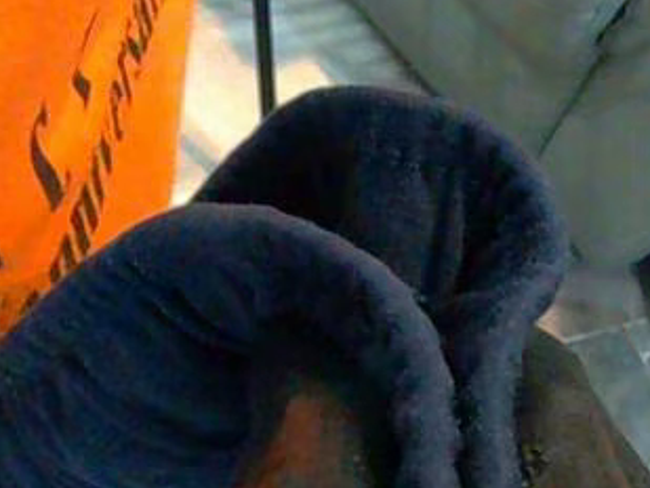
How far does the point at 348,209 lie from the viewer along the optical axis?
9.2 cm

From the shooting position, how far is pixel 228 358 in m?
0.10

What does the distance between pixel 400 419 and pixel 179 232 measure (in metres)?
0.04

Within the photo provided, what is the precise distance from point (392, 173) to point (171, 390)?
1.46 inches

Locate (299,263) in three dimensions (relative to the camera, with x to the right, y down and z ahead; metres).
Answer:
(-0.002, 0.002, 0.080)

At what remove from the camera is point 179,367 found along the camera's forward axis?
0.322 ft

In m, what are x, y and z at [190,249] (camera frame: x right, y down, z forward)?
(-0.014, 0.001, 0.088)

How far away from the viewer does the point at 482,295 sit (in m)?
0.08

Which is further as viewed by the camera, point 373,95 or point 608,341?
point 608,341

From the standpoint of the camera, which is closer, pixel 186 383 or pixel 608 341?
pixel 186 383

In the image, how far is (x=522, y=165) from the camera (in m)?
0.08

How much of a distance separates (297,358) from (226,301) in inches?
0.54

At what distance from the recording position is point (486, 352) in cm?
7.0

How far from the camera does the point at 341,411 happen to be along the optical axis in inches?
2.71

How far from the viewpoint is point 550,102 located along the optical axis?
968 mm

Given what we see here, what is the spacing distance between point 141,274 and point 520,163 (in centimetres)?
4.2

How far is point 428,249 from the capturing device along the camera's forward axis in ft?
0.29

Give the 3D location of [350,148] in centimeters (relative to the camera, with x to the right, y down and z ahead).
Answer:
(0.3, -1.0, 9.1)

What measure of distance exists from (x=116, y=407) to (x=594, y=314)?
3.279 ft
